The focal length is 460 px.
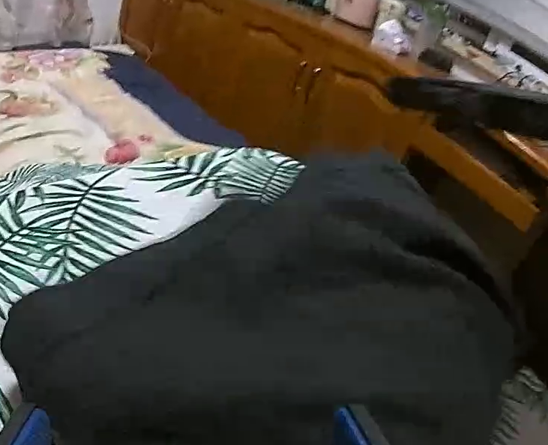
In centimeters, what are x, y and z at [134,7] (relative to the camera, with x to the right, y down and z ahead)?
(-58.5, -101.0, 190.2)

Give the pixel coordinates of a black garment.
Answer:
(262, 318)

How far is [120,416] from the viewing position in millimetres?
123

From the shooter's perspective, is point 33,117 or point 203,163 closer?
point 203,163

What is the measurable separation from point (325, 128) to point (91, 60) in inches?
28.61

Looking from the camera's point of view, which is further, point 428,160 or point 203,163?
point 428,160

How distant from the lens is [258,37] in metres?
1.51

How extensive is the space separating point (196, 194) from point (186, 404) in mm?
199

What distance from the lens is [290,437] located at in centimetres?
12.5

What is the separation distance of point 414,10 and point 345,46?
1.348 ft

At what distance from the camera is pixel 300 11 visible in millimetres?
1503

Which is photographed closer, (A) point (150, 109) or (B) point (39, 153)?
(B) point (39, 153)

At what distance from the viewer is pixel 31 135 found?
795 mm

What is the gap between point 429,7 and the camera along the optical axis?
1.43 m

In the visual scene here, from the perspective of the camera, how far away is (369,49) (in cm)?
130.1

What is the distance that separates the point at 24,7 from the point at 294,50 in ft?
3.72

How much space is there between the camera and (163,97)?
112.3 cm

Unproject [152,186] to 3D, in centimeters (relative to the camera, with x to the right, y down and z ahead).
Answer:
(-7.9, -2.5, 29.9)
